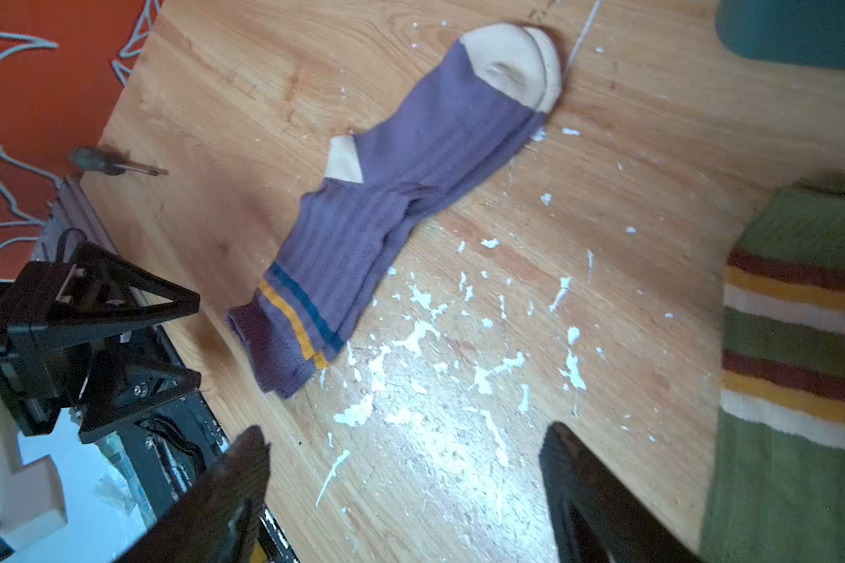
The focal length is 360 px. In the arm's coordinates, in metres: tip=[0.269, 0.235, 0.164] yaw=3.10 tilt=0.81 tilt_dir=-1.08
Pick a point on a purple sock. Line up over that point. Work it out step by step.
Purple sock: pixel (391, 167)
Spot straight below the gripper: (514, 368)
Gap right in the image ≈ -0.082 m
Gap up in the image ≈ 0.136 m
Image right, in the arm's axes = (cos(yaw), sin(yaw)) = (cos(3.10), sin(3.10)) = (-0.999, 0.042)
Image up, in the arm's axes = (-sin(yaw), cos(yaw)) = (-0.042, -0.999)
Move = gap right × image right + gap up × image up = -0.082 × (-0.999, 0.042) + 0.136 × (-0.042, -0.999) = (0.076, -0.139) m
New position = tip + move = (0.269, 0.235) + (0.076, -0.139) = (0.345, 0.096) m
Distance to move = √(0.076² + (-0.139)²) = 0.158 m
Already lined up (within 0.02 m)? 0.158 ≥ 0.02, so no
